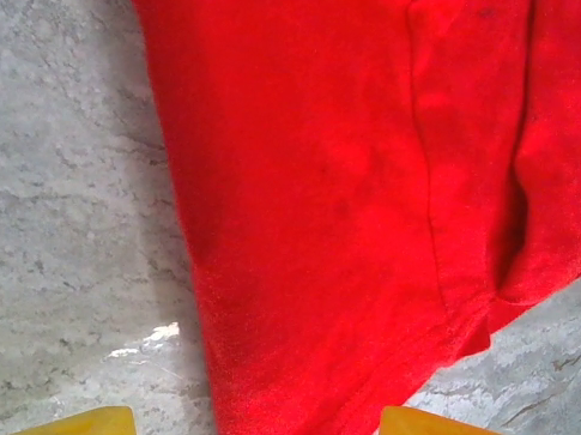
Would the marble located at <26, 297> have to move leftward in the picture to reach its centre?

no

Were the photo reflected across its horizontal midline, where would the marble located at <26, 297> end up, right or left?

left

